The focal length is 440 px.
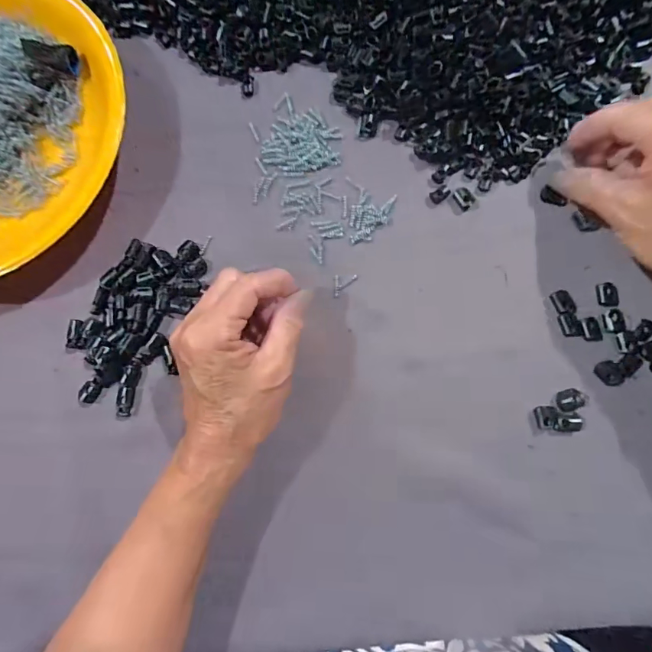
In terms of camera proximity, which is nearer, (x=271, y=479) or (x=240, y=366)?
(x=240, y=366)

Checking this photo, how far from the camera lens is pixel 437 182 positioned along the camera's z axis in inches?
12.76

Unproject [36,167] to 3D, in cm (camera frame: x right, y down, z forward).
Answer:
(-23.1, -12.7, 35.0)

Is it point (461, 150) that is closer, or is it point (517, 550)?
point (517, 550)

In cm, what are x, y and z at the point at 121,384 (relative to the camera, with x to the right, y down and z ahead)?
(-14.6, 4.1, 31.4)

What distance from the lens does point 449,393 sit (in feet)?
0.960

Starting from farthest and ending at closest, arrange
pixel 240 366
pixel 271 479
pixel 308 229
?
1. pixel 308 229
2. pixel 271 479
3. pixel 240 366

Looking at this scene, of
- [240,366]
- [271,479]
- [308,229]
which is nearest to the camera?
[240,366]

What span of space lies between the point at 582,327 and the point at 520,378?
5.5 cm

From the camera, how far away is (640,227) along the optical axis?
25.5cm

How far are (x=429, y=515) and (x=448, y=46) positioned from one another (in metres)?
0.318

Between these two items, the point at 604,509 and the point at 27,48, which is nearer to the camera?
the point at 604,509

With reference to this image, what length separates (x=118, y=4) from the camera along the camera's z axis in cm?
36.3

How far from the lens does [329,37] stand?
0.339 metres

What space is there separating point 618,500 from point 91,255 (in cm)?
40.1

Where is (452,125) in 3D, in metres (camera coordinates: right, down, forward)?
(0.091, -0.144, 0.320)

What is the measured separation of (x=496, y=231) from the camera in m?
0.317

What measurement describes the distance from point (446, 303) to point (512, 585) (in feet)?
0.582

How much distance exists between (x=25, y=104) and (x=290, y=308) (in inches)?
10.72

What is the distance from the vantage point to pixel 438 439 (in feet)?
0.944

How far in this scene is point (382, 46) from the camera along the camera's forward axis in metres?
0.329

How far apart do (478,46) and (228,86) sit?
0.624ft

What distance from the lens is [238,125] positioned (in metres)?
0.344
